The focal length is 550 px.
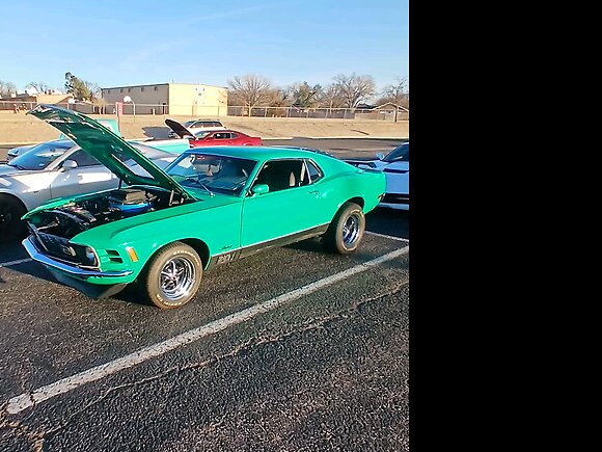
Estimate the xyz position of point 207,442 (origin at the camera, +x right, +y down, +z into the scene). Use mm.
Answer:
(-408, 955, 2370)

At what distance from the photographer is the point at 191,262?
13.9 feet

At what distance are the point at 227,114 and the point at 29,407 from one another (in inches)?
1970

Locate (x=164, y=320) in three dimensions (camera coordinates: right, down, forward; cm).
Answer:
(-96, 68, 380)

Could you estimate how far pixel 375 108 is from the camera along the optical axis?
54582 mm

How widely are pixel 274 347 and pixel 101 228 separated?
155cm

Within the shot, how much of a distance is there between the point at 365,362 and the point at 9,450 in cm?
196

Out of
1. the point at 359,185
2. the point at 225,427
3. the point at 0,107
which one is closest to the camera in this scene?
the point at 225,427

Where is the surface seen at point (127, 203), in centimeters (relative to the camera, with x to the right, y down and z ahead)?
(-163, -22, 499)

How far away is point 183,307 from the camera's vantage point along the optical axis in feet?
13.5

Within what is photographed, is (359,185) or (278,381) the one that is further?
(359,185)

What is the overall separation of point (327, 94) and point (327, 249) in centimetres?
5859

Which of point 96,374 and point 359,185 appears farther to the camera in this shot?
point 359,185

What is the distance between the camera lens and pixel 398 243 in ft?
21.2

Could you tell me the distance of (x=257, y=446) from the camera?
7.78 ft

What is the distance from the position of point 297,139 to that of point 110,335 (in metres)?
32.7

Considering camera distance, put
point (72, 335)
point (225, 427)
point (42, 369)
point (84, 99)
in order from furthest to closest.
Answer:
1. point (84, 99)
2. point (72, 335)
3. point (42, 369)
4. point (225, 427)

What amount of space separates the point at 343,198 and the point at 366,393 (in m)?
3.04

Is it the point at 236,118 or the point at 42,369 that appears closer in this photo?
the point at 42,369

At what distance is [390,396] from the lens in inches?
113

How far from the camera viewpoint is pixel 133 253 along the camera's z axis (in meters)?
3.74

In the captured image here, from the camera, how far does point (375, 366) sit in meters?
3.22

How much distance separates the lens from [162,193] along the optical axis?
191 inches
